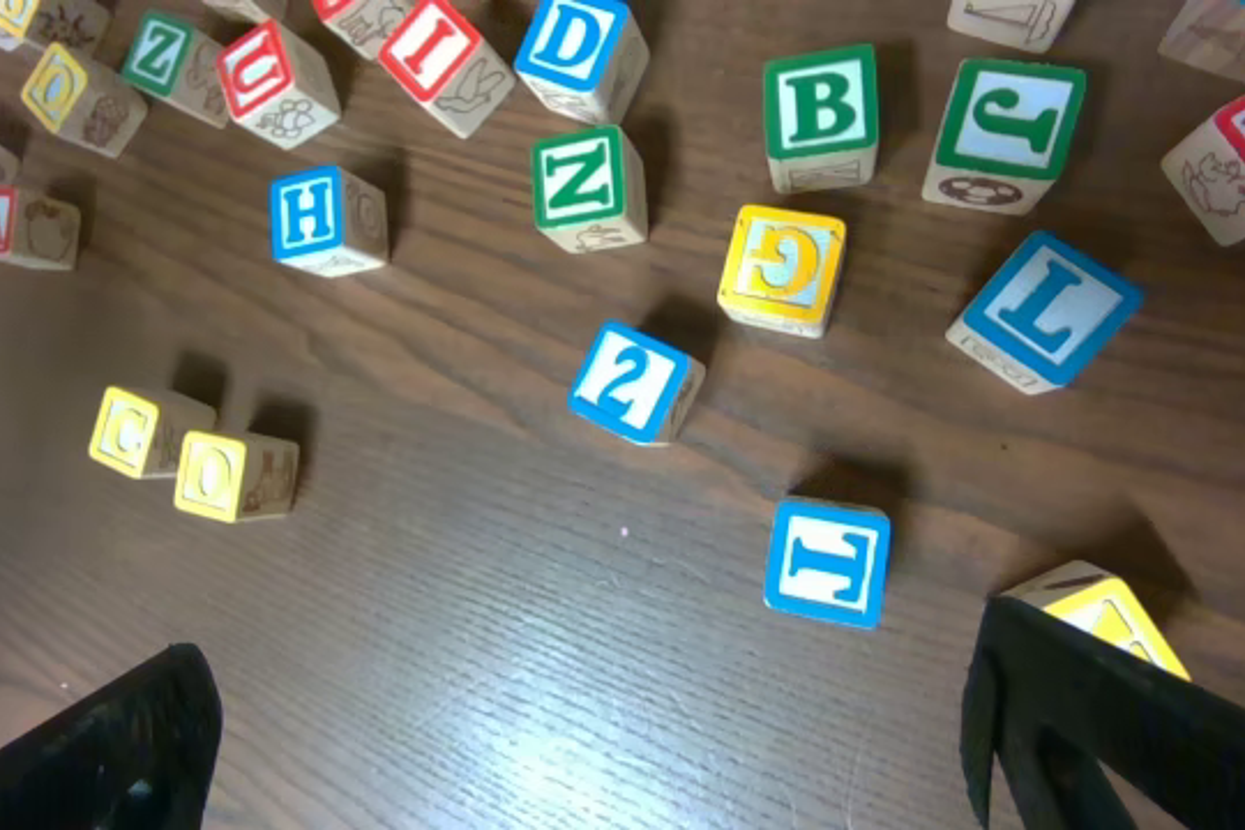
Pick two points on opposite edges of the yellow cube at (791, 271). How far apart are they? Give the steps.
True span ≈ 3.0 cm
Edge pixels: (728, 257), (836, 281)
Span in pixels = √((836 - 728)² + (281 - 257)²) = 111 px
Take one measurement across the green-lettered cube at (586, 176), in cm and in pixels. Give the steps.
True span ≈ 3.8 cm
Edge pixels: (582, 132), (595, 251)
Span in pixels = √((595 - 582)² + (251 - 132)²) = 120 px
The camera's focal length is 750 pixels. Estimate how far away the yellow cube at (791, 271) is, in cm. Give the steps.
Depth = focal length · true span / span in pixels = 750 · 3.0 / 111 = 20.3 cm
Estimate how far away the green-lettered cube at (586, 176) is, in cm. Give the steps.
Depth = focal length · true span / span in pixels = 750 · 3.8 / 120 = 23.8 cm
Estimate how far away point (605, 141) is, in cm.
22.8
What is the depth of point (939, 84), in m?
0.226
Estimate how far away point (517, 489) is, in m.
0.265
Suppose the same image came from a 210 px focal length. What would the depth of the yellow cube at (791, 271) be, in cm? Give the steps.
Depth = focal length · true span / span in pixels = 210 · 3.0 / 111 = 5.7 cm
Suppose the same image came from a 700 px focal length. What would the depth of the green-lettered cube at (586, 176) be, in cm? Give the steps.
Depth = focal length · true span / span in pixels = 700 · 3.8 / 120 = 22.2 cm
